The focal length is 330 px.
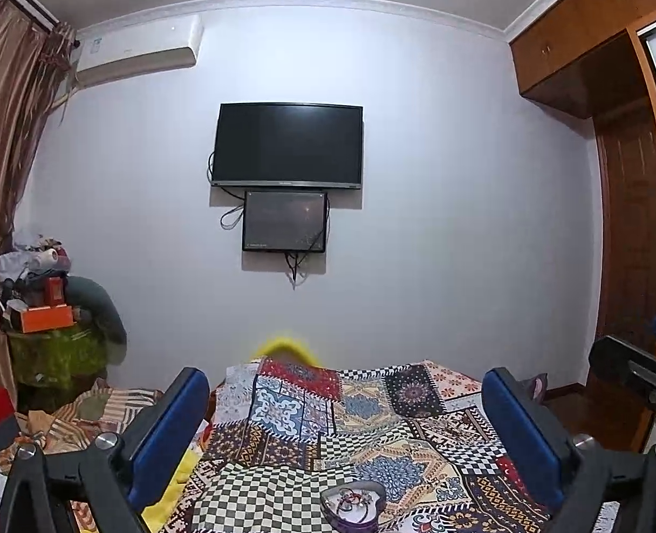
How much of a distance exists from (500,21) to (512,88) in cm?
50.5

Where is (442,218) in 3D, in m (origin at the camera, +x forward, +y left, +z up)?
(1.689, -0.606, 0.259)

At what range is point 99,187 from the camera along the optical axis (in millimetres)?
1524

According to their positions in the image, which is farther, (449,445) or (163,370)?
(163,370)

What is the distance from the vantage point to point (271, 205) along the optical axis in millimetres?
1544

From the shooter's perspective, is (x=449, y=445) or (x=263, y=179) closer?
(x=449, y=445)

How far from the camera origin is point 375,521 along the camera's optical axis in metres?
0.360

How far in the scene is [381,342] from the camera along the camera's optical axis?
1696 mm

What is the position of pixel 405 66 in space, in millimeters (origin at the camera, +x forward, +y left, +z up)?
(1635, -431, 1163)

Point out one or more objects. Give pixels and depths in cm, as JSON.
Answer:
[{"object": "wooden wardrobe", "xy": [631, 264], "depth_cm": 142.4}, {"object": "television", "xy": [288, 145], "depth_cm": 153.5}, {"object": "purple heart-shaped jewelry box", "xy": [352, 515], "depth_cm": 38.3}, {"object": "patchwork bedspread", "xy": [259, 491], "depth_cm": 43.8}]

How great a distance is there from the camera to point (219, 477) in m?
0.476

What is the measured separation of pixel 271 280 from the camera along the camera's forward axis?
1.634 m

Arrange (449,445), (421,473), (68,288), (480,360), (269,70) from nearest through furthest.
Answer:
(421,473) < (449,445) < (68,288) < (269,70) < (480,360)

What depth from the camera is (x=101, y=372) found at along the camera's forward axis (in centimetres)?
150.2

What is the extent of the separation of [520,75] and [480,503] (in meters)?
2.304

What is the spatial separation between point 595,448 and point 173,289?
5.787 ft

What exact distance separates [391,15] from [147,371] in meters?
2.557

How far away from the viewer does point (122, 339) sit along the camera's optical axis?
5.047 ft
